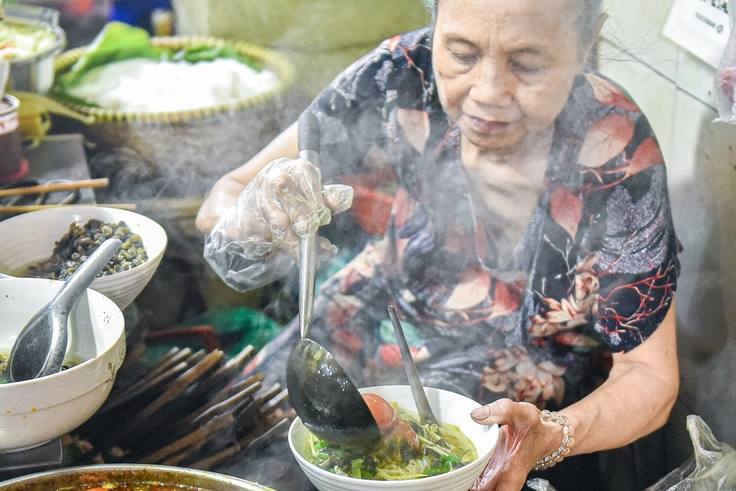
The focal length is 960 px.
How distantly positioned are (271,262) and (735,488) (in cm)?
144

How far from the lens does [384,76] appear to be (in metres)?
2.96

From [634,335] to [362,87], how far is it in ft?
3.62

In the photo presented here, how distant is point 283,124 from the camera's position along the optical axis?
460 cm

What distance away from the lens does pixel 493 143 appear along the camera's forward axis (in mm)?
2624

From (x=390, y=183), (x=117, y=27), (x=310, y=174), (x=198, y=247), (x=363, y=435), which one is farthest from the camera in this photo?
(x=117, y=27)

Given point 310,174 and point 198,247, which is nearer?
point 310,174

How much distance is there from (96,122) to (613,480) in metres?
2.60

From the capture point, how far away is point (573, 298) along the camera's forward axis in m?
2.72

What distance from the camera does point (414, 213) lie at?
294cm

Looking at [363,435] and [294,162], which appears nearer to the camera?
[363,435]

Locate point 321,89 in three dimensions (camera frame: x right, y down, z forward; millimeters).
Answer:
(-275, -913, 5639)

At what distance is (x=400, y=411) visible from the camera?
2.18m

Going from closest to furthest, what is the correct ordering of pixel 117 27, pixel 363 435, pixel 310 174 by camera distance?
pixel 363 435, pixel 310 174, pixel 117 27

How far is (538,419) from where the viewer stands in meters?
2.23

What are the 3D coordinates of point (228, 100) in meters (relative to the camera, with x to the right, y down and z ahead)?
(-0.65, -0.68, 4.51)

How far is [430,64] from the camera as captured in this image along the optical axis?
2.91 m

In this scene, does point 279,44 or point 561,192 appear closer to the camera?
point 561,192

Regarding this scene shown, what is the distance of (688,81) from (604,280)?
809mm

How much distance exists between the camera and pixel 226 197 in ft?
9.91

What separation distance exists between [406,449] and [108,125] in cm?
263

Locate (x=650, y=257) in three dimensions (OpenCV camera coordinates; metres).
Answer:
(0.76, 0.03, 2.60)

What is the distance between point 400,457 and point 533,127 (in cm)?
103
